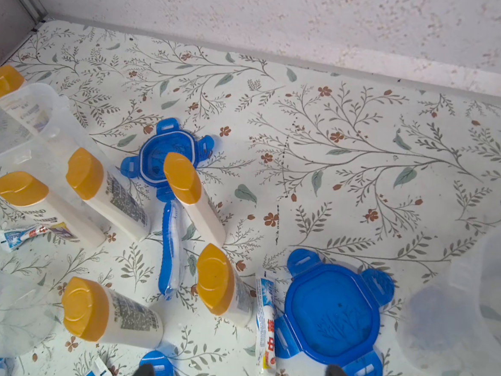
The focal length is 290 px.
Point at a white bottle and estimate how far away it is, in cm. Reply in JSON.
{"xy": [18, 187], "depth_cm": 25.0}
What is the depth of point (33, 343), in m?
0.31
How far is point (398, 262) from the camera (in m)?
0.29
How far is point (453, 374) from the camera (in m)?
0.24
